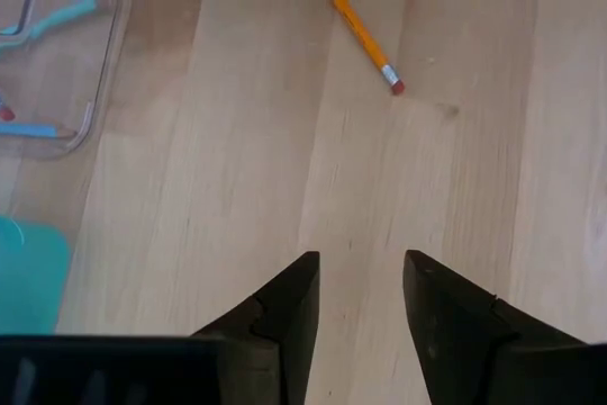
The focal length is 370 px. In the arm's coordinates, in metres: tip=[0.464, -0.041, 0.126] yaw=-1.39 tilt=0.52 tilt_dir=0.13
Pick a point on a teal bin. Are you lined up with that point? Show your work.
Teal bin: at (18, 251)
Going straight down, the gripper lands at: (342, 268)
Gap right in the image ≈ -0.169 m
Gap up in the image ≈ 0.009 m
Image right, in the arm's axes = (cos(yaw), sin(yaw)) = (cos(-1.39), sin(-1.39)) = (0.180, -0.984)
Image up, in the arm's axes = (-sin(yaw), cos(yaw)) = (0.984, 0.180)
Move = gap right × image right + gap up × image up = -0.169 × (0.180, -0.984) + 0.009 × (0.984, 0.180) = (-0.022, 0.168) m
Target = tip + move = (0.464, -0.041) + (-0.022, 0.168) = (0.442, 0.127) m
Distance to move = √((-0.022)² + 0.168²) = 0.169 m
Lined up (within 0.02 m)? 0.169 ≥ 0.02, so no
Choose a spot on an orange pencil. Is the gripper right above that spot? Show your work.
Orange pencil: at (383, 65)
Going straight down, the gripper lands at: (342, 268)
Gap right in the image ≈ 0.029 m
Gap up in the image ≈ 0.135 m
Image right, in the arm's axes = (cos(yaw), sin(yaw)) = (cos(-1.39), sin(-1.39)) = (0.180, -0.984)
Image up, in the arm's axes = (-sin(yaw), cos(yaw)) = (0.984, 0.180)
Move = gap right × image right + gap up × image up = 0.029 × (0.180, -0.984) + 0.135 × (0.984, 0.180) = (0.138, -0.004) m
Target = tip + move = (0.464, -0.041) + (0.138, -0.004) = (0.602, -0.045) m
Distance to move = √(0.138² + (-0.004)²) = 0.138 m
Lined up (within 0.02 m)? 0.138 ≥ 0.02, so no
